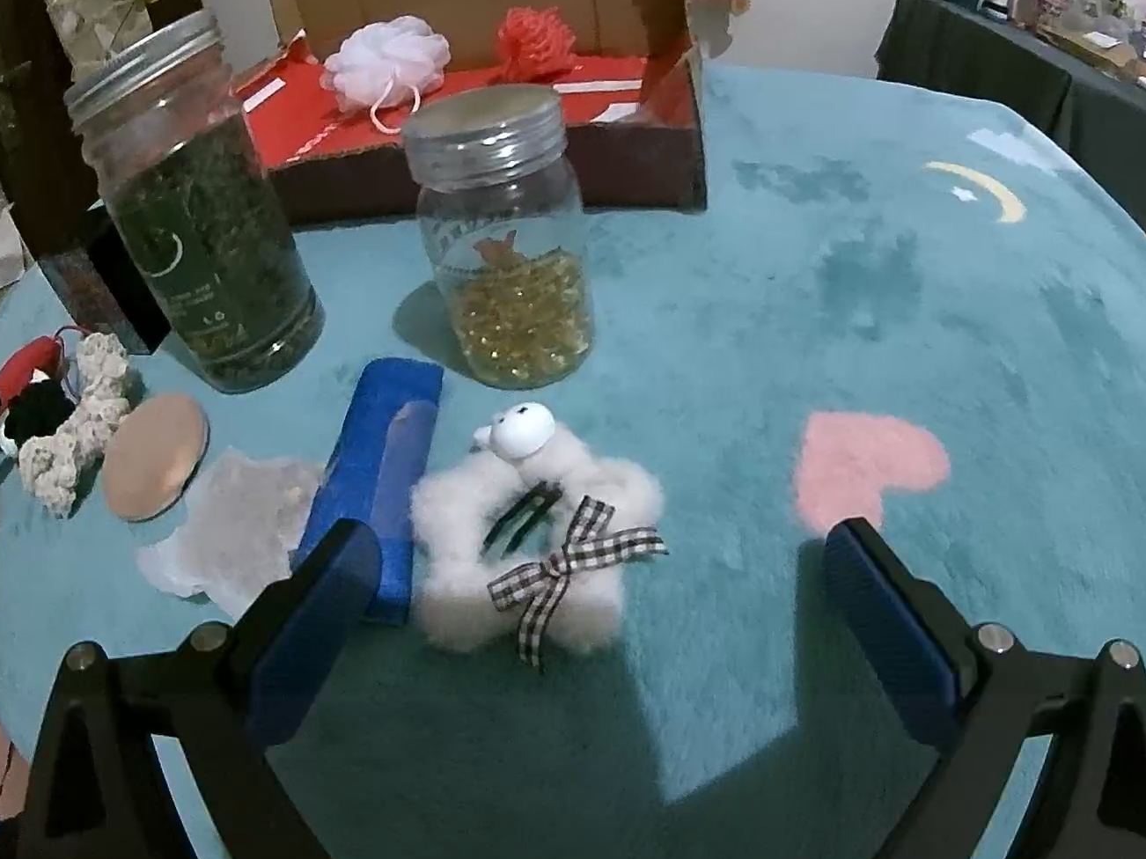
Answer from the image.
Q1. Would you mind estimating how wide the small jar at (498, 201) is, in centimetres? Roughly is fine.
A1. 4

Q2. Which one is less deep in the scene, the teal cloth or the small jar at (498, 201)?
A2. teal cloth

